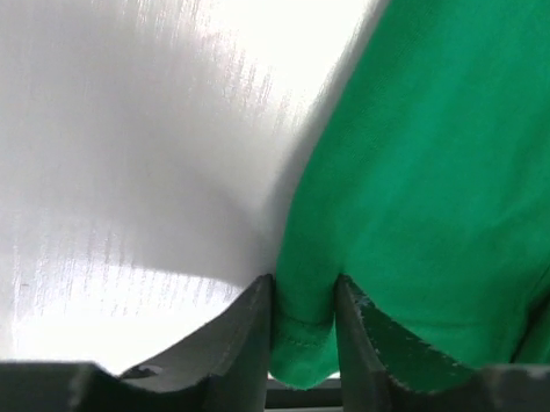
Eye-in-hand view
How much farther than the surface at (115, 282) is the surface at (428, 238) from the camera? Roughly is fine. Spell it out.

twenty-seven millimetres

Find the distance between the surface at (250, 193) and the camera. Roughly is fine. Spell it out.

one hundred twenty-nine millimetres

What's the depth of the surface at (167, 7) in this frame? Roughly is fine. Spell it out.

one hundred three millimetres

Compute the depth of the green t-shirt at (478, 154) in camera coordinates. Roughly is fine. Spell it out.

one hundred fifty millimetres

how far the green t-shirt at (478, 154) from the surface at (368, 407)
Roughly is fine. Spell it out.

one hundred eleven millimetres

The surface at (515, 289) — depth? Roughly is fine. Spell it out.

one hundred eighty-six millimetres

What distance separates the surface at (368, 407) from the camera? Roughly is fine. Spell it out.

sixty-seven millimetres

